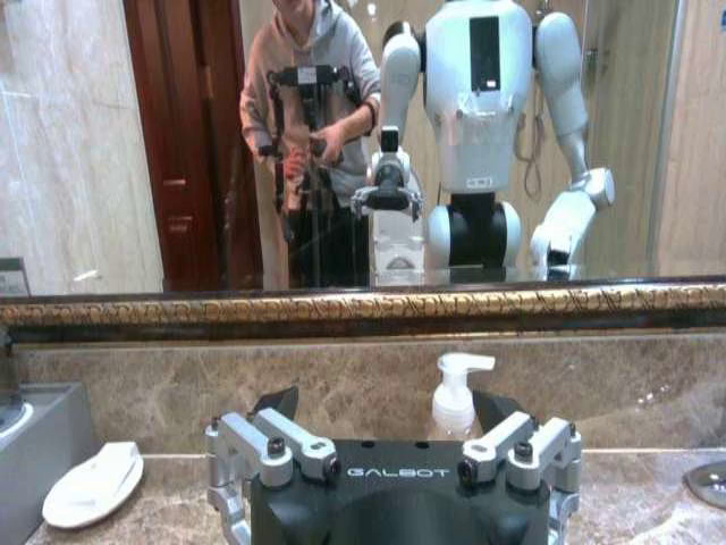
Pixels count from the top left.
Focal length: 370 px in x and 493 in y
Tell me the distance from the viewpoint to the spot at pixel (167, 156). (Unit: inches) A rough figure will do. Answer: 63 inches.
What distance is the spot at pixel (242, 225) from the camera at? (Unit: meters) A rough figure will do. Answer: 1.74 meters.
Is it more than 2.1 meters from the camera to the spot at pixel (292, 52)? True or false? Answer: False.
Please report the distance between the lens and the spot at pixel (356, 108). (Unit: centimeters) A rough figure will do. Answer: 134 centimeters.
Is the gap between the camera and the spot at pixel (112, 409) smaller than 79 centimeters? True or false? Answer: True.
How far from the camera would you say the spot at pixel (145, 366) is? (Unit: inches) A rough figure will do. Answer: 19 inches.
